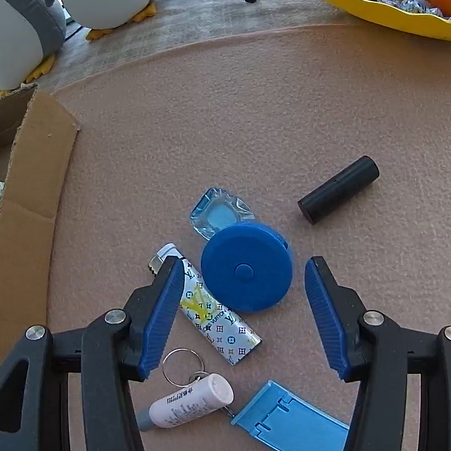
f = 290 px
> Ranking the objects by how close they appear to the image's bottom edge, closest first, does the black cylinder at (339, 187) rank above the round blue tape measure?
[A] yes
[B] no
B
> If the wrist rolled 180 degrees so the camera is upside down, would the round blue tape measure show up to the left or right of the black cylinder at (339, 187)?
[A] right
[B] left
A
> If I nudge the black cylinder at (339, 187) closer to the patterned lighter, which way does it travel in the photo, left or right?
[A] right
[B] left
B
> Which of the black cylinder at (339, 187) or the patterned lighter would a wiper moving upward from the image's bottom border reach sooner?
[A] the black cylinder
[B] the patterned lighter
B
